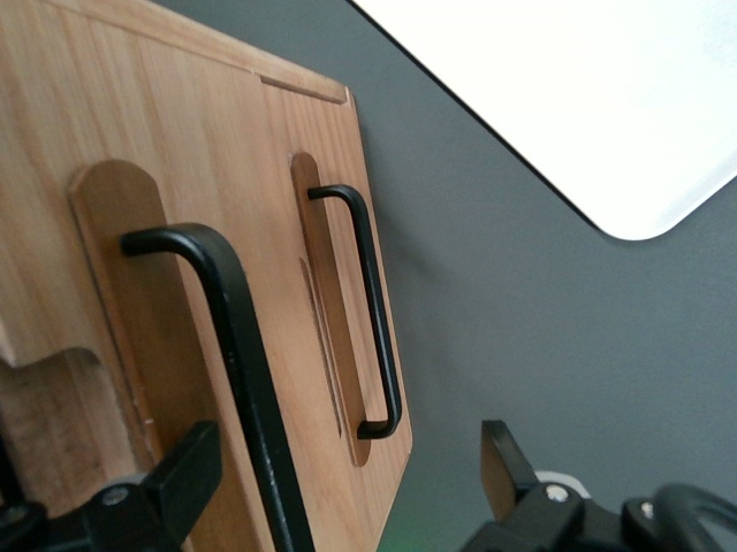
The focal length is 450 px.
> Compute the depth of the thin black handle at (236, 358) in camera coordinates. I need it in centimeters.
The thin black handle at (236, 358) sits about 12.9 cm away.
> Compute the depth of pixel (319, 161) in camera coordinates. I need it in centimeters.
Pixel (319, 161) sits about 28.9 cm away.
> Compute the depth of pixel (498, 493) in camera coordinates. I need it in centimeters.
Pixel (498, 493) sits about 11.6 cm away.
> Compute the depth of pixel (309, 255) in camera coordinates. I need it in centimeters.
Pixel (309, 255) sits about 26.1 cm away.
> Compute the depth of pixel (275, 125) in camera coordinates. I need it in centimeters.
Pixel (275, 125) sits about 23.8 cm away.
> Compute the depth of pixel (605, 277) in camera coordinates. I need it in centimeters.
Pixel (605, 277) sits about 35.3 cm away.
